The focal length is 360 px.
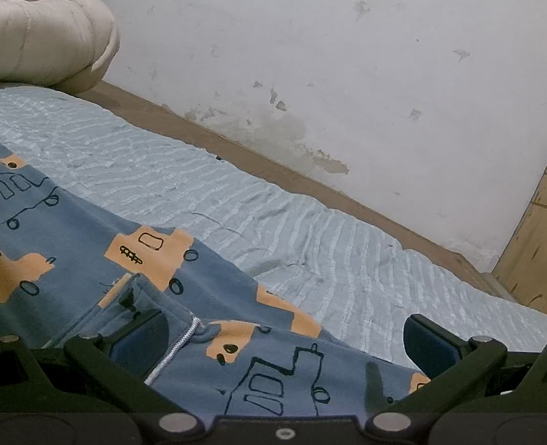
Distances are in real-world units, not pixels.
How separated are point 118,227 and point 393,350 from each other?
0.206m

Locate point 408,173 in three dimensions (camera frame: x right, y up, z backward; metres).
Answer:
(0.516, 0.188, -1.327)

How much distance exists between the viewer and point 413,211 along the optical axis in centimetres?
135.0

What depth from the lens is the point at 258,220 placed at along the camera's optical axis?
40.5 cm

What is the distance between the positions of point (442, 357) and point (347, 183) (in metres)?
1.315

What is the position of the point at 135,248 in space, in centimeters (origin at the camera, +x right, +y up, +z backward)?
(-8.1, -1.5, -20.4)

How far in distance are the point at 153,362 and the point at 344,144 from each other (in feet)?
4.340

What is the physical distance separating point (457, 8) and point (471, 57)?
21.9 centimetres

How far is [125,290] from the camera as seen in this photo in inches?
6.21

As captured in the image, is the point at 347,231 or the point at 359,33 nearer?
the point at 347,231

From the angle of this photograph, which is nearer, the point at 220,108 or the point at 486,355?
the point at 486,355

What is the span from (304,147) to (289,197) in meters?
0.874

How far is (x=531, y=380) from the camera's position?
2.35 inches

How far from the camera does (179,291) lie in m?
0.189

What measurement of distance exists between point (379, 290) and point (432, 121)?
114.3cm

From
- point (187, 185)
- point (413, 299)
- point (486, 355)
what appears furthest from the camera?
point (187, 185)

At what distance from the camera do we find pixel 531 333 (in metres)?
0.428

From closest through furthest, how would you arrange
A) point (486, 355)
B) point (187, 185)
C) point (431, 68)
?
point (486, 355) → point (187, 185) → point (431, 68)

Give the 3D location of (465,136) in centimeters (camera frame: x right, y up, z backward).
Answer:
(74.2, 33.6, -125.1)

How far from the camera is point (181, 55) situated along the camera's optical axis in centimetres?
139.8

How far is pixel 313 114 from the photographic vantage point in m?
1.351

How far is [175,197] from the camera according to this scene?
35.9 centimetres

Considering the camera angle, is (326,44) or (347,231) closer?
(347,231)
